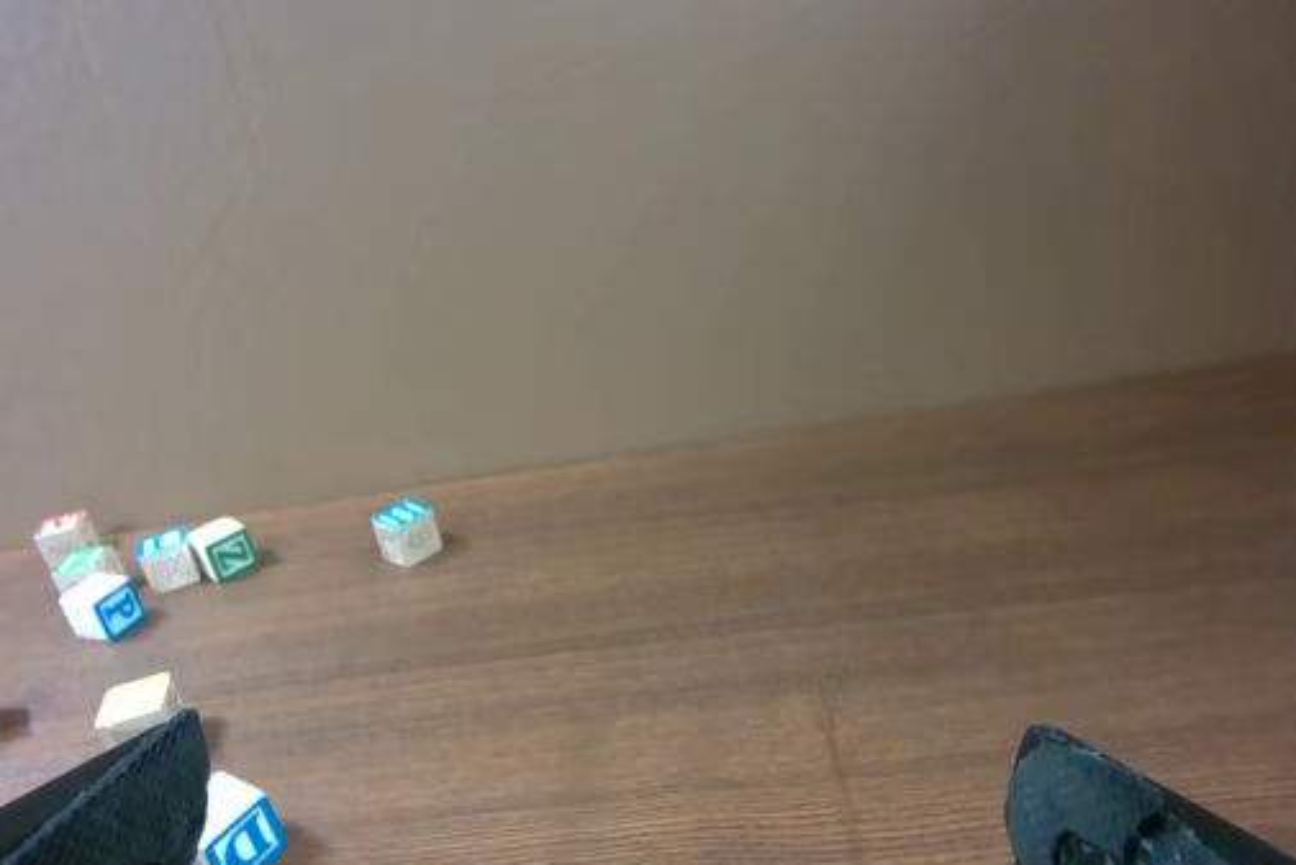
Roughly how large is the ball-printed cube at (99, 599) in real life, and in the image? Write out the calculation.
Physical span ≈ 4.2 cm
Edge pixels: (89, 578), (119, 638)
Span in pixels = √((119 - 89)² + (638 - 578)²) = 67 px
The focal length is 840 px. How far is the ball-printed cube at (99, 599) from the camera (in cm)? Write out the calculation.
Distance = focal length · physical span / span in pixels = 840 · 4.2 / 67 = 52.7 cm
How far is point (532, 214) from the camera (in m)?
0.563
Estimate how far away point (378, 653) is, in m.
0.447
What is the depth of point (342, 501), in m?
0.634
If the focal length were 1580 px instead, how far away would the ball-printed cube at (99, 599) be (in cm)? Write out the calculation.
Distance = focal length · physical span / span in pixels = 1580 · 4.2 / 67 = 99.0 cm
